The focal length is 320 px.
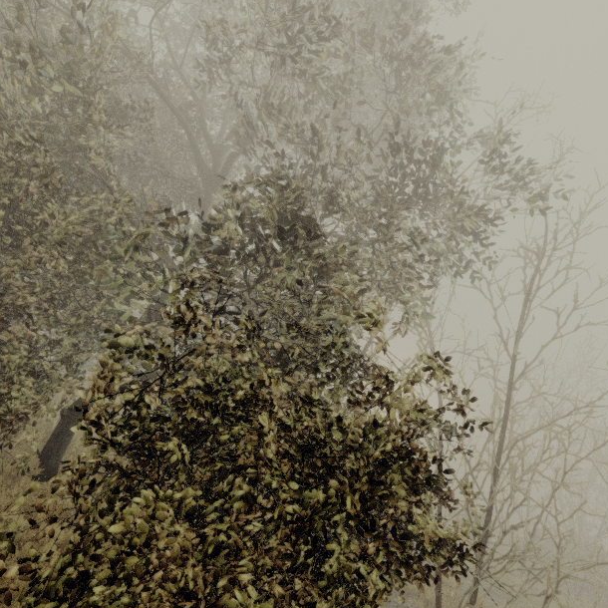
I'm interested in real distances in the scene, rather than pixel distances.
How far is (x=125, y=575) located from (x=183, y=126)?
9585 mm

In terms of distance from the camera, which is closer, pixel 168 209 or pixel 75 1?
pixel 168 209

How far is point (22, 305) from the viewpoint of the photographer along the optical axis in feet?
17.9

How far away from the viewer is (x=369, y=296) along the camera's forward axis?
5.65 m

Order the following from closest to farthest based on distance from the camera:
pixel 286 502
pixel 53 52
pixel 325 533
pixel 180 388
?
pixel 325 533 → pixel 286 502 → pixel 180 388 → pixel 53 52

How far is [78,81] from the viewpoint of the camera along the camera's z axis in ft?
17.6

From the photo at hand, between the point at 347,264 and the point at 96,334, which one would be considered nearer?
the point at 347,264

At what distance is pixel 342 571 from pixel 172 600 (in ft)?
5.17

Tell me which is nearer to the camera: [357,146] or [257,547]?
[257,547]

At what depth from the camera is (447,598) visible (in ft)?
34.3

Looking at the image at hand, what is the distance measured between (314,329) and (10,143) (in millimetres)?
5058

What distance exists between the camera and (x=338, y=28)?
22.7 ft

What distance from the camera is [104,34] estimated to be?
216 inches

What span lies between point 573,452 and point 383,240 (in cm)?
2495

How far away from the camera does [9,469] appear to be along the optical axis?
6303 millimetres

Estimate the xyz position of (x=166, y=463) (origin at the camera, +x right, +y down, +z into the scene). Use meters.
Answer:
(-1.24, 1.44, 2.89)

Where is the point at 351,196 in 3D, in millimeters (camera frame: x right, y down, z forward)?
(859, -1956, 5774)

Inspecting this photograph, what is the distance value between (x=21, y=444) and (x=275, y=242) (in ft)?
31.2

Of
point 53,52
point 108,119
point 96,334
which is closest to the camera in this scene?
point 53,52

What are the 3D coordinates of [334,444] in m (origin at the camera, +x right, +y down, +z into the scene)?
(0.29, 1.34, 3.08)

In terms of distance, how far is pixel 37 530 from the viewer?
537 cm

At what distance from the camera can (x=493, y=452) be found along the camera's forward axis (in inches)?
283

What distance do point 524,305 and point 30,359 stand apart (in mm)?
10605
